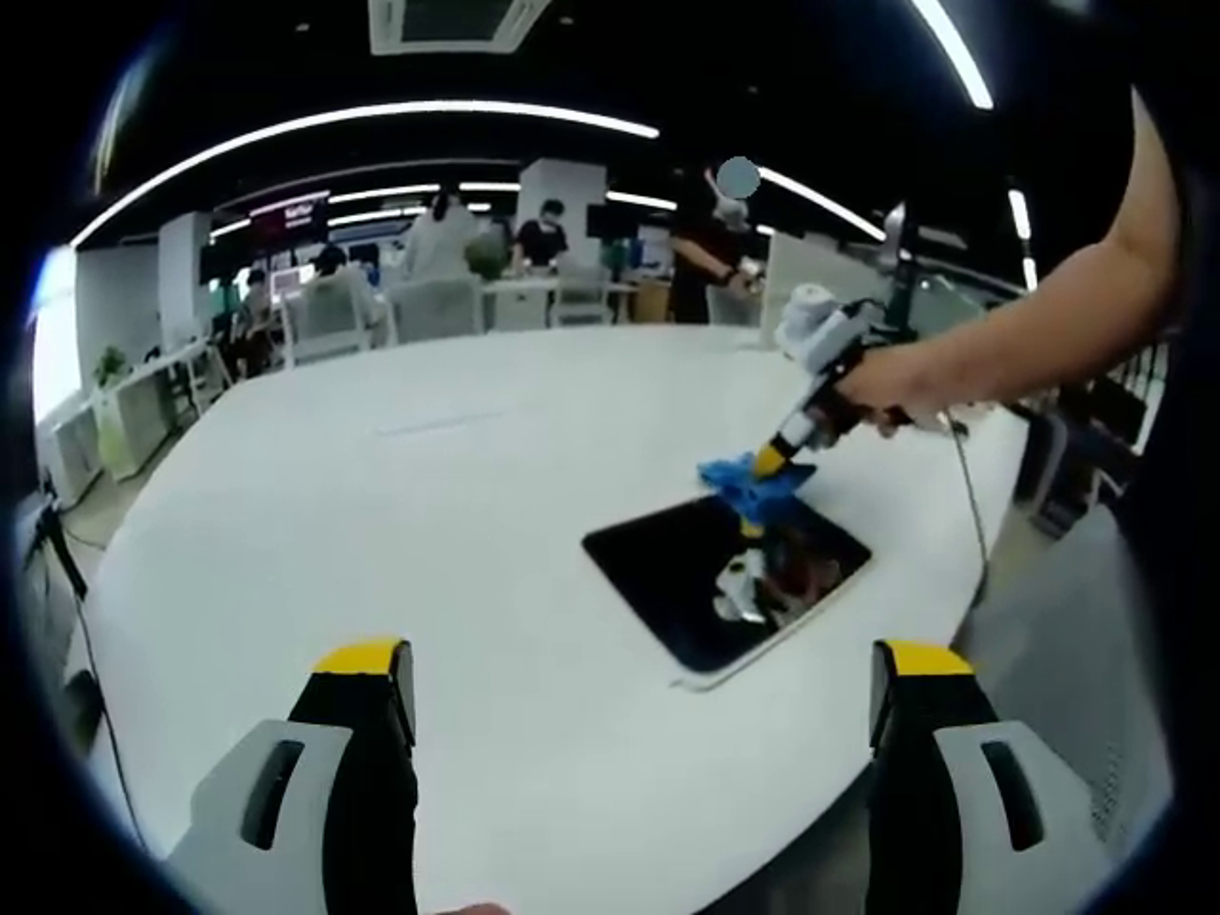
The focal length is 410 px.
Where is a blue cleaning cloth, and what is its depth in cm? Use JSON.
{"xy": [755, 500], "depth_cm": 38.1}
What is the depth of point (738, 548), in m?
0.333
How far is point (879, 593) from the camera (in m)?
0.290
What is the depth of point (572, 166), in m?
4.905
